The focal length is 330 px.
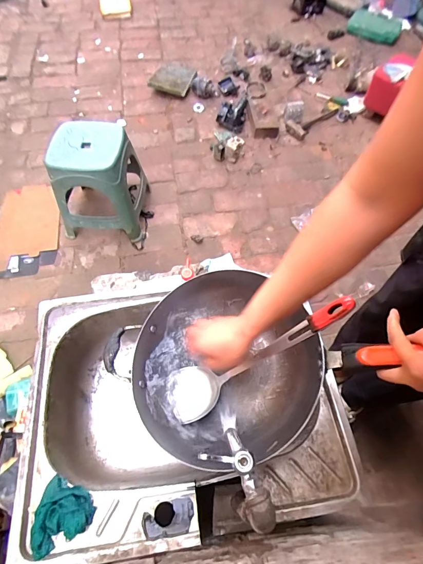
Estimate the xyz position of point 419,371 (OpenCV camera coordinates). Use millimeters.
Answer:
(236, 101, 373)

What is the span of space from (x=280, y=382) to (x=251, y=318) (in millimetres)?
201

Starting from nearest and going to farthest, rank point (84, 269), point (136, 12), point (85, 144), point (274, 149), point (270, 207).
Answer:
point (85, 144)
point (84, 269)
point (270, 207)
point (274, 149)
point (136, 12)

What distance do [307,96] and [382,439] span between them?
164.4 centimetres

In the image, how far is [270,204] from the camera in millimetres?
1400

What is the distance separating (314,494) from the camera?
0.504m

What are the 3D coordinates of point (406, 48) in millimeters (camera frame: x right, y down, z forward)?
(1188, -1419, 2000)

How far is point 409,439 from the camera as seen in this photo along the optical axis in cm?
100.0

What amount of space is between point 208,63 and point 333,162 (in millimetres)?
938

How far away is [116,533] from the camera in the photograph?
0.474m

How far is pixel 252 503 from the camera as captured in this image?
15.58 inches

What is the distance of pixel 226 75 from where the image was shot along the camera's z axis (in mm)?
1808

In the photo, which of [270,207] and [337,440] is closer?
[337,440]

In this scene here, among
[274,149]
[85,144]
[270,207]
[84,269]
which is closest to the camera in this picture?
[85,144]

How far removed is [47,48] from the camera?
1751 mm

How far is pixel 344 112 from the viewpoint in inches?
66.78

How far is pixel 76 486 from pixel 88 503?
0.031 metres

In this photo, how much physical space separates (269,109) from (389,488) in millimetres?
1606

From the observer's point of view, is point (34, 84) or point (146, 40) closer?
point (34, 84)

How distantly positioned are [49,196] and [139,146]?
1.456ft

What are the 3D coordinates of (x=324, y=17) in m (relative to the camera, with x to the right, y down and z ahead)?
(0.739, -1.732, 2.155)

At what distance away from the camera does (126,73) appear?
68.06 inches

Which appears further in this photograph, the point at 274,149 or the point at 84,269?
the point at 274,149
